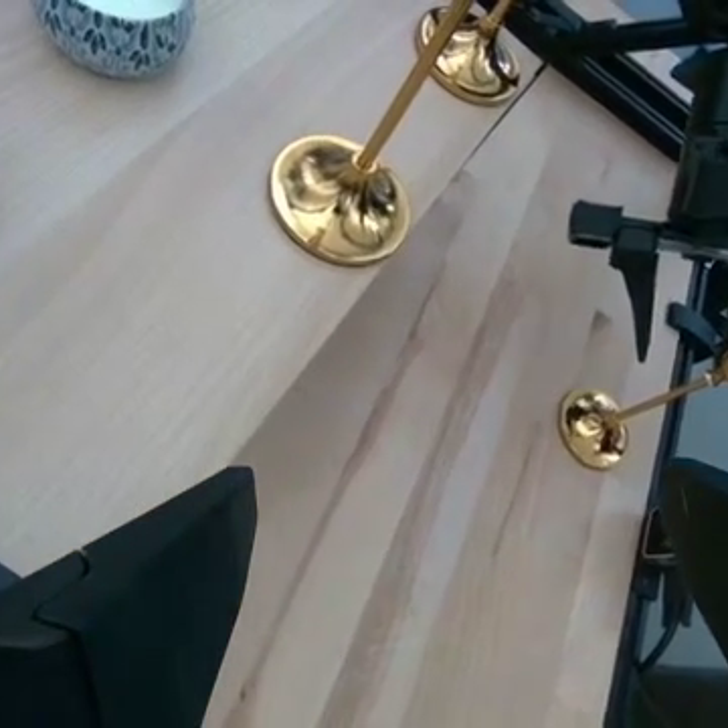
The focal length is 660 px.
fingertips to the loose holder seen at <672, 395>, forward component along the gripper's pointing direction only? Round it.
About 33 cm along the axis.
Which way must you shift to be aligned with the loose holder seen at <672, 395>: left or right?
Right.
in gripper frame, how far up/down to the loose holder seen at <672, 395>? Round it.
It's 12 cm down in the gripper's frame.
